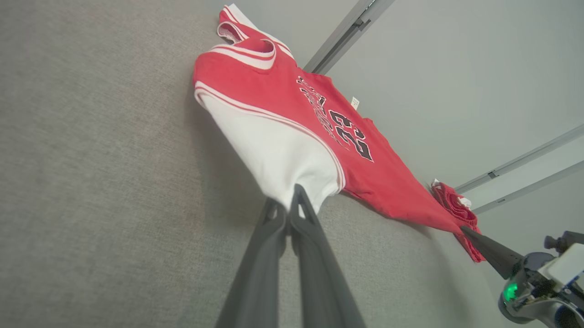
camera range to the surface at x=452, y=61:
67 cm
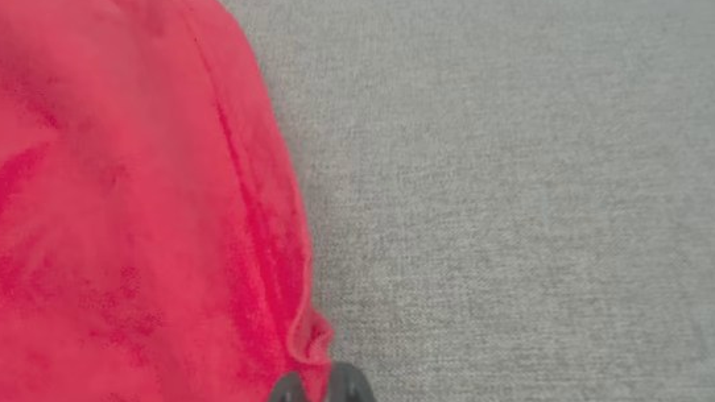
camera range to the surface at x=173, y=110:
18 cm
